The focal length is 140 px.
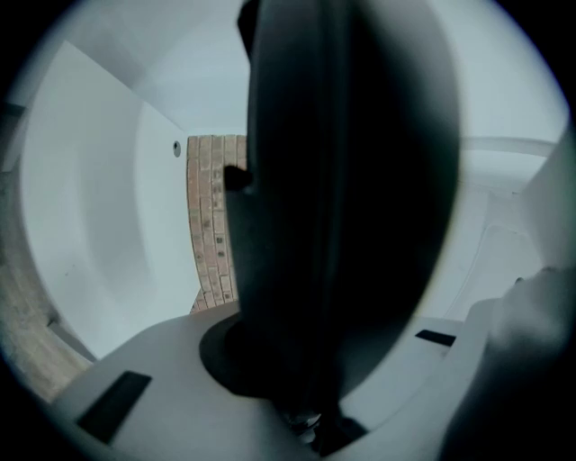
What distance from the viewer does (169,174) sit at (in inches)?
17.90

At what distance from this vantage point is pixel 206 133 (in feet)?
1.89

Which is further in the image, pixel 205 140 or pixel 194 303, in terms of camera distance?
pixel 194 303

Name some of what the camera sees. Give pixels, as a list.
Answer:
- keyboard (343,180)

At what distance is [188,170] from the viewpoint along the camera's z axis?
2.044 ft

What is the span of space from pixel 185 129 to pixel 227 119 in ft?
0.75

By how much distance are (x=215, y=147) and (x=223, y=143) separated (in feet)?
0.16

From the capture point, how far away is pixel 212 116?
46.1 centimetres

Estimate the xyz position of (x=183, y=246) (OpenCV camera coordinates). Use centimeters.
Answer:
(-57.7, 8.8, 63.0)

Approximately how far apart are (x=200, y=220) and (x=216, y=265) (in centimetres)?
30.9

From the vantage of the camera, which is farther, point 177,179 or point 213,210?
point 213,210

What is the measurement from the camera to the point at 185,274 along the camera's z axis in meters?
0.65

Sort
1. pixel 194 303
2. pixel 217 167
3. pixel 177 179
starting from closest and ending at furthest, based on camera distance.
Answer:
1. pixel 177 179
2. pixel 217 167
3. pixel 194 303

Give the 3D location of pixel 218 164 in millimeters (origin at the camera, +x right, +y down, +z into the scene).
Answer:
(-397, -366, 667)

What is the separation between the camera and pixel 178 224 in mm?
579

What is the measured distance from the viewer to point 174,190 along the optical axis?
0.51 meters

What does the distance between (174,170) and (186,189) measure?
0.533 ft

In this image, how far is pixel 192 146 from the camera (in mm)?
592
